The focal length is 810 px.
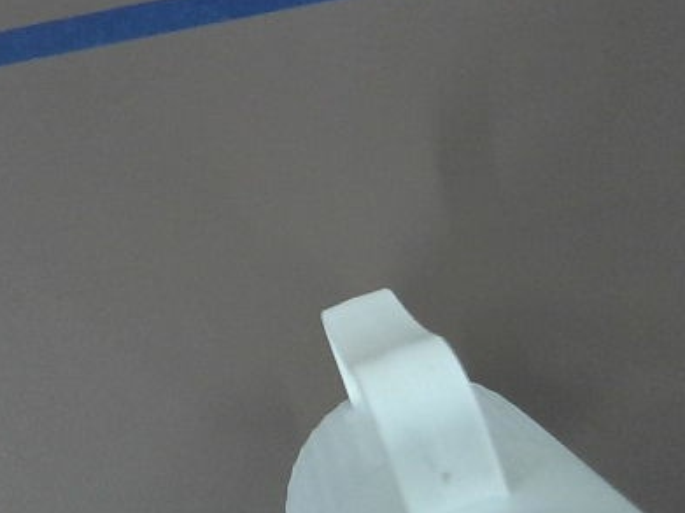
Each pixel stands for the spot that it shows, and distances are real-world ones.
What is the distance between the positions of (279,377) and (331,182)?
0.220ft

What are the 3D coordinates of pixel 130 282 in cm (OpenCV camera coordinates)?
(-6.9, 0.9, 26.0)

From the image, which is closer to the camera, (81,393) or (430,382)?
(430,382)

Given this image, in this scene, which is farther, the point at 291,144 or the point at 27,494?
the point at 27,494

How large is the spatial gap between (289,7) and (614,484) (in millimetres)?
192

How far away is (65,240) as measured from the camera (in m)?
0.255

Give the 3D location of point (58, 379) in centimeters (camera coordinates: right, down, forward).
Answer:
(-9.5, 4.1, 26.6)

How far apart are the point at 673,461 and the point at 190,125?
0.197m

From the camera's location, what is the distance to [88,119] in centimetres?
24.7

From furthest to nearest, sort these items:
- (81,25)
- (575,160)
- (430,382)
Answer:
(575,160) → (81,25) → (430,382)

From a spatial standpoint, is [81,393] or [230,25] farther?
[81,393]

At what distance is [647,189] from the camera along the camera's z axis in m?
0.265

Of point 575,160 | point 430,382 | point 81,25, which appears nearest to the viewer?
point 430,382

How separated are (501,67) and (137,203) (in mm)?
120

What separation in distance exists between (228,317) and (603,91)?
0.446 ft

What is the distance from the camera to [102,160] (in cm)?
25.0

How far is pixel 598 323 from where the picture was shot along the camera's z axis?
0.274m

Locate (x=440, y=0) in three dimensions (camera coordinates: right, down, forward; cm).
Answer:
(2.9, -7.6, 24.8)

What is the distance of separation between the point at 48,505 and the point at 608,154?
0.220 meters

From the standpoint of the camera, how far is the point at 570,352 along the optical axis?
276 mm

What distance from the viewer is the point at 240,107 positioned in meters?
0.250

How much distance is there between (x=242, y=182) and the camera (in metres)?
0.255

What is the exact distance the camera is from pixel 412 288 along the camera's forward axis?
267 mm
